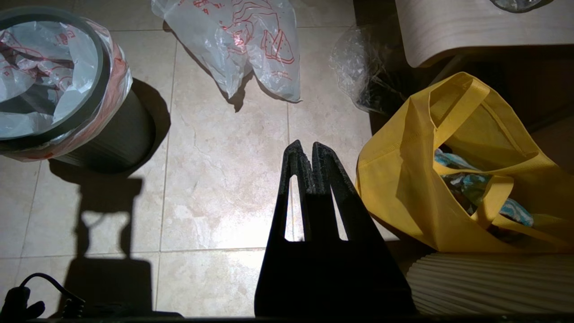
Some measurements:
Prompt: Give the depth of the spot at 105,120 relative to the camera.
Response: 49.4 centimetres

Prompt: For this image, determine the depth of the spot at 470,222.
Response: 44.4 centimetres

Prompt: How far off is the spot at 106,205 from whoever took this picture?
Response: 67.8 centimetres

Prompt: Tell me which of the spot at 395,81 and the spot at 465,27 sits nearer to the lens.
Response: The spot at 465,27

